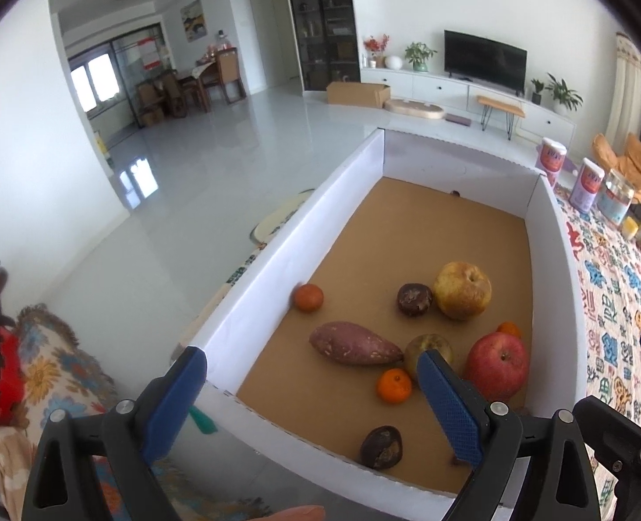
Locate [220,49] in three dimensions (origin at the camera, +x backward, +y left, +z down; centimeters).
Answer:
(-284.9, 140.4, -311.1)

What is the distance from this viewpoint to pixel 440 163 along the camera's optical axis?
40.5 cm

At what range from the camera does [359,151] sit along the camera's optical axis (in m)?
0.356

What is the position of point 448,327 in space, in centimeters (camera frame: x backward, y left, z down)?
(-26.7, -14.1, 7.1)

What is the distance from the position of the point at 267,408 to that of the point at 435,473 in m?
0.170

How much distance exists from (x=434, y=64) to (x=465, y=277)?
295.0 centimetres

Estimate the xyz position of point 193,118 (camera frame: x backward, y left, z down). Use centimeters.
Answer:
(-310.8, 174.9, -201.5)

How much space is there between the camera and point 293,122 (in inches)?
90.37

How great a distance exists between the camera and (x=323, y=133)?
79.90 inches

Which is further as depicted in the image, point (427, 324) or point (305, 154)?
point (305, 154)

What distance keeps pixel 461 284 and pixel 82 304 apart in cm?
166.1

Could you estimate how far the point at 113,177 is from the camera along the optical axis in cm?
215.9

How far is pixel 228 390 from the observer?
0.222 metres

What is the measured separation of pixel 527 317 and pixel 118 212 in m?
2.003

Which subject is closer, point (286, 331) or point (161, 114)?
point (286, 331)

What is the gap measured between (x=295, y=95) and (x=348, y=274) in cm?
355.6

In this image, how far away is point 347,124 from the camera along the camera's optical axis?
2133 millimetres

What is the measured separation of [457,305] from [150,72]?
5643 mm

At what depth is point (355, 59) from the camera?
2381 millimetres

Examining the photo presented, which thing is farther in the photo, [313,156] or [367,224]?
[313,156]

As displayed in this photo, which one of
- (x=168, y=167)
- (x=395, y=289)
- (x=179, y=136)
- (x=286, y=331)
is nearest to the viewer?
(x=286, y=331)

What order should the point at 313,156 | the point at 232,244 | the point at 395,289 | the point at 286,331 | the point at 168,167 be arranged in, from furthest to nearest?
the point at 168,167 → the point at 313,156 → the point at 232,244 → the point at 395,289 → the point at 286,331

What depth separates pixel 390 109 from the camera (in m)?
2.324
